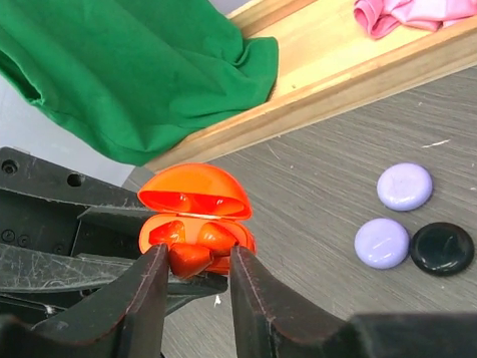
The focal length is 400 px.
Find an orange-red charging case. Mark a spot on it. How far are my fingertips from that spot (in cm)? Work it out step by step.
Where the fingertips would meet: pixel (198, 254), depth ≈ 14.9 cm
Orange-red charging case: pixel (192, 195), depth ≈ 15.1 cm
Ahead = object depth − fingertip depth = 15.1 − 14.9 = 0.2 cm
Right of the fingertips ≈ -0.2 cm
Down from the fingertips ≈ -2.2 cm
Distance = √(ahead² + right² + down²) = √(0.2² + (-0.2)² + (-2.2)²) = 2.2 cm
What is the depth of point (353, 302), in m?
0.379
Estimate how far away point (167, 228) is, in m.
0.163
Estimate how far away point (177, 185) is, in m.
0.151
